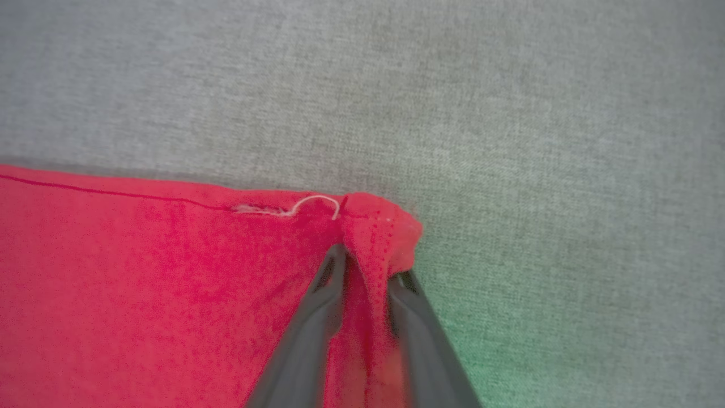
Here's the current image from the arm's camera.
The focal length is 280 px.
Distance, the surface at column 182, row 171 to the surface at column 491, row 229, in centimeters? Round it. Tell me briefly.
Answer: About 12 cm, straight-line.
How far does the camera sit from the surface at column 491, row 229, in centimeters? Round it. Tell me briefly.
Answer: Looks like 11 cm.
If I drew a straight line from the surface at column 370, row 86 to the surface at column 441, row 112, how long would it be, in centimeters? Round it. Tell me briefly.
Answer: 3 cm
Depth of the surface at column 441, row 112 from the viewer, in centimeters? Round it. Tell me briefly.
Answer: I'd estimate 11 cm.
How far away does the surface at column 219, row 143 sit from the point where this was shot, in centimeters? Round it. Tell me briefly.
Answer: Around 11 cm.
